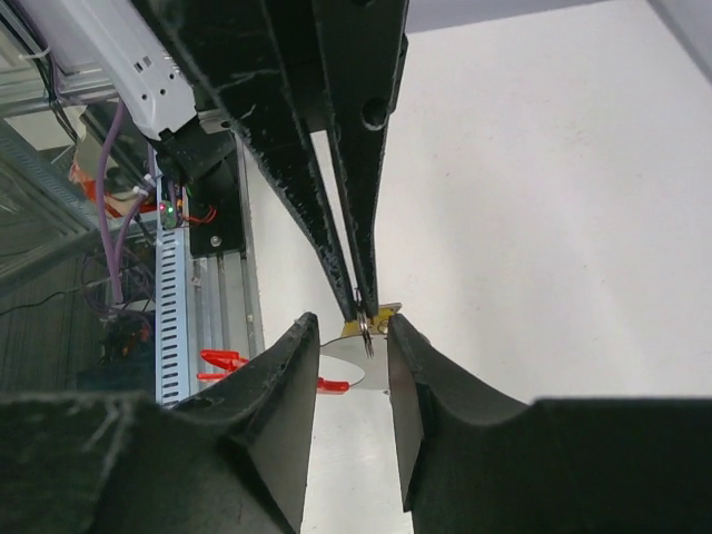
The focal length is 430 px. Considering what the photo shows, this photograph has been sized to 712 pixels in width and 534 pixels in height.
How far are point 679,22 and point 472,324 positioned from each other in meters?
0.645

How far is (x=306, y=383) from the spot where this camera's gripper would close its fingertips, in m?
0.042

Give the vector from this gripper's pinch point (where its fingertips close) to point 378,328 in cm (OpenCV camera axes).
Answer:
(0.9, 0.5, 1.5)

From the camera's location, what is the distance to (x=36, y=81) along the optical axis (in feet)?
2.311

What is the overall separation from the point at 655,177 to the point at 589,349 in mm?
274

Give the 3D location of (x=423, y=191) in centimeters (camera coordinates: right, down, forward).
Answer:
(8.8, -10.5, 58.2)

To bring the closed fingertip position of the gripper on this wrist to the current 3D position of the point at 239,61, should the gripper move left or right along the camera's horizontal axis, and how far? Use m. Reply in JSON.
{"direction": "left", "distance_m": 0.026}

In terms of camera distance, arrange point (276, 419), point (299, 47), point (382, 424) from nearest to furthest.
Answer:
point (276, 419), point (299, 47), point (382, 424)

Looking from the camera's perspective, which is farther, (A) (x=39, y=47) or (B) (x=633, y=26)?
(B) (x=633, y=26)

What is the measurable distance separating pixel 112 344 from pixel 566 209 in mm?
877

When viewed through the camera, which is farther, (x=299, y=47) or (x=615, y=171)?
(x=615, y=171)

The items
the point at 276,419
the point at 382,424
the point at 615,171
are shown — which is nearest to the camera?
the point at 276,419

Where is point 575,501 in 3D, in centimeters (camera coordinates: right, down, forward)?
(1.6, 1.7, 3.1)

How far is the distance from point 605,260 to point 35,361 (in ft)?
4.915

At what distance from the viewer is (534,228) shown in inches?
21.73

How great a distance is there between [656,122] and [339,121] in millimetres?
686

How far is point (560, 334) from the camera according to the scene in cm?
49.3

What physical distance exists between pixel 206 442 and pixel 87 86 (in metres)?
0.835

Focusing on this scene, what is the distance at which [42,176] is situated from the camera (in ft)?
2.948

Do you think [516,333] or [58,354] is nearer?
[516,333]

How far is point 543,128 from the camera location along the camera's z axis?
62.0 cm

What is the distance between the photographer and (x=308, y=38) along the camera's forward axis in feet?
0.338

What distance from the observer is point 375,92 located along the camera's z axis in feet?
0.371

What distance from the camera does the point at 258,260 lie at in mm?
548

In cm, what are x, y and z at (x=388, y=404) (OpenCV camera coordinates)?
(3.4, 14.5, 46.8)

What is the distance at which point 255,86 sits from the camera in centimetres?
10.4

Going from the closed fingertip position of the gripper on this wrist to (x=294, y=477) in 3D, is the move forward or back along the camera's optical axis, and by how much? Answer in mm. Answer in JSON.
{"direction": "back", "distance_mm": 59}
